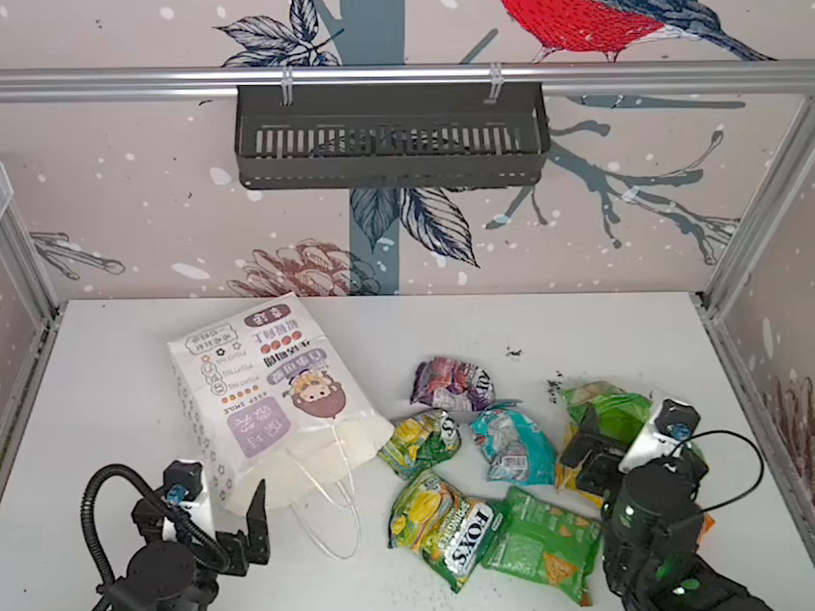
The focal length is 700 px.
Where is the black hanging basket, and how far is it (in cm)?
(281, 140), 95.0 cm
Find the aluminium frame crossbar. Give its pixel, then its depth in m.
(487, 83), 0.917 m
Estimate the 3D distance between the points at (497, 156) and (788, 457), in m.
0.649
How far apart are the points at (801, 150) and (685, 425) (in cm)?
59.2
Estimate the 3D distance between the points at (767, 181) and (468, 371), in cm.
54.5
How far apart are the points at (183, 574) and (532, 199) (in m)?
0.818
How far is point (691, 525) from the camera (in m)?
0.599
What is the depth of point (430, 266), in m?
1.220
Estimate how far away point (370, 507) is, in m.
0.974
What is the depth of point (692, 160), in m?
1.068
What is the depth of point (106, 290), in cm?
123.9
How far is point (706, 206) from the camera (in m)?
1.120
